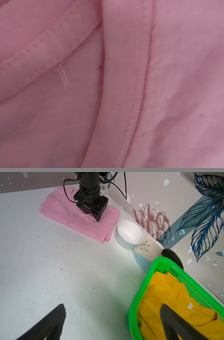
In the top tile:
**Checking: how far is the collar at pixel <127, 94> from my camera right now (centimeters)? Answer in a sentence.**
The distance between the lens and the collar at pixel <127, 94> is 8.3 cm.

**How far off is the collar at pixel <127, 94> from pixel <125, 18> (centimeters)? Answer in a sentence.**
The 3D distance between pixel <125, 18> and the collar at pixel <127, 94> comes to 2.6 cm.

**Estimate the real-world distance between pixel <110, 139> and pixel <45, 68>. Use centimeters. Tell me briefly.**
Straight-line distance, pixel <110, 139> to pixel <45, 68>: 3.7 cm.

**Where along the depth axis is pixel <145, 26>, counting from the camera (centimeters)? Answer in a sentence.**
From where the picture was taken, pixel <145, 26> is about 8.1 cm away.

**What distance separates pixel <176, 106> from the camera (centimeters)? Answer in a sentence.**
The camera is separated from pixel <176, 106> by 8.8 cm.

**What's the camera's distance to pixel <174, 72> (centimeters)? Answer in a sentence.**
From the viewpoint of this photo, pixel <174, 72> is 8.6 cm away.

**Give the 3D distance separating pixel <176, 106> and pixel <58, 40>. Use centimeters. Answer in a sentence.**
The estimated distance from pixel <58, 40> to pixel <176, 106> is 5.2 cm.

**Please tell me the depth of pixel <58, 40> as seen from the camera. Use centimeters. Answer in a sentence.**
The image puts pixel <58, 40> at a depth of 8.1 cm.

